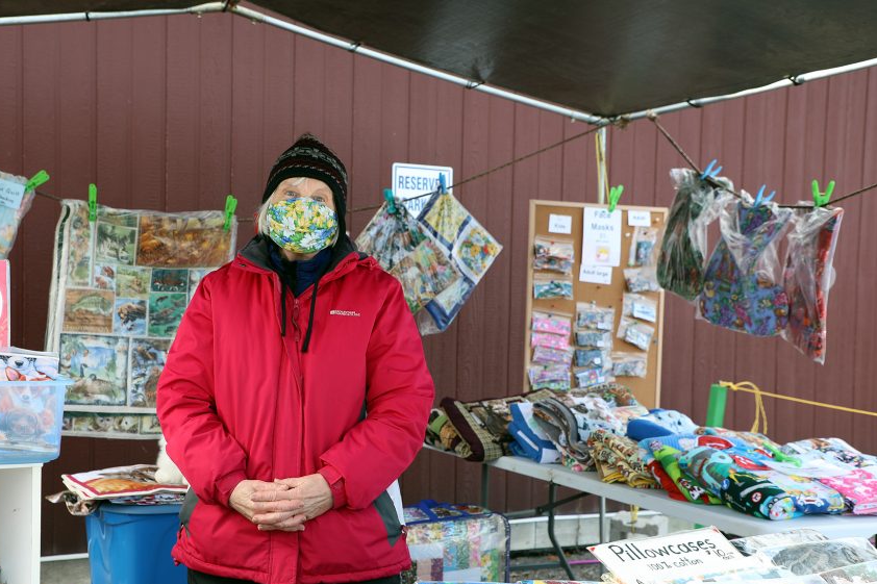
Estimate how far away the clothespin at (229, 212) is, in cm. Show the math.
Edges: (232, 194), (226, 230)
Real size ≈ 13.9 cm
Size in pixels = sqrt((232 - 226)^2 + (230 - 194)^2) = 36 px
Focal length ≈ 920 px
Distance from the camera = focal length * real size / size in pixels = 920 * 13.9 / 36 = 355.2 cm
